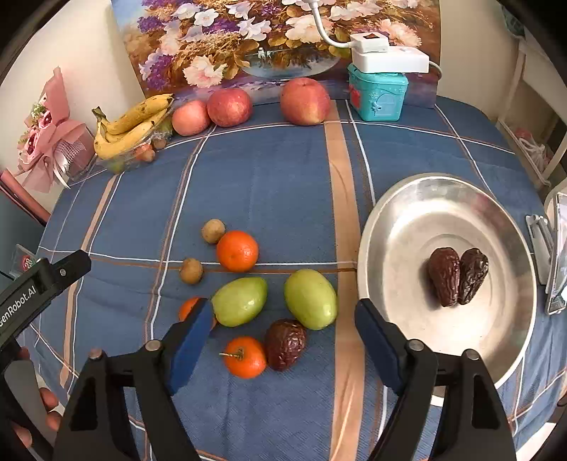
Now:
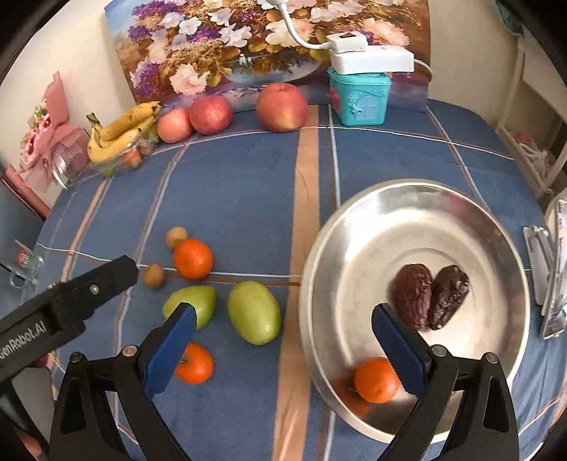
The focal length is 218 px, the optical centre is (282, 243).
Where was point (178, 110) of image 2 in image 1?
[195, 102]
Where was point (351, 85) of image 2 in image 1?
[374, 84]
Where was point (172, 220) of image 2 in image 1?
[202, 213]
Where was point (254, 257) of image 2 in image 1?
[300, 247]
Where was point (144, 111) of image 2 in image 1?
[158, 103]
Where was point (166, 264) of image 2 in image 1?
[204, 258]
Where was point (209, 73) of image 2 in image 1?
[226, 65]
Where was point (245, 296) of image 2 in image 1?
[304, 283]
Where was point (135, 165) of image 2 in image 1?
[149, 159]
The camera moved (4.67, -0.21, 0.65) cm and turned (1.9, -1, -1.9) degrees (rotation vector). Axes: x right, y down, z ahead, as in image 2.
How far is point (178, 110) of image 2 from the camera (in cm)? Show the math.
Match in image 1: (195, 102)
Lens distortion: too large to triangulate
Depth ≈ 30.1 cm
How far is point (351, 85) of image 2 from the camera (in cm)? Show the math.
Match in image 1: (374, 84)
Lens distortion: too large to triangulate
Depth ≈ 21.4 cm
